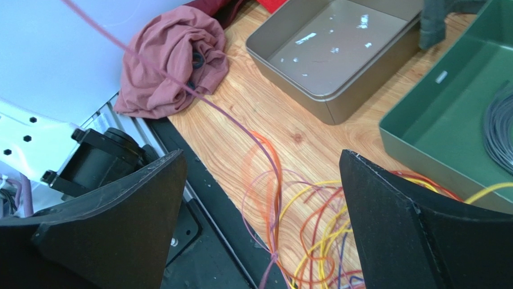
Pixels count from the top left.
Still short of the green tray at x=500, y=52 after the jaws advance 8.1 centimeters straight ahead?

Yes.

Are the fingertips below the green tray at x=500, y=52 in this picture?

Yes.

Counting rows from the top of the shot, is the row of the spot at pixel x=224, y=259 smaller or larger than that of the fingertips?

Larger.

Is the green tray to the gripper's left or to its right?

Right.

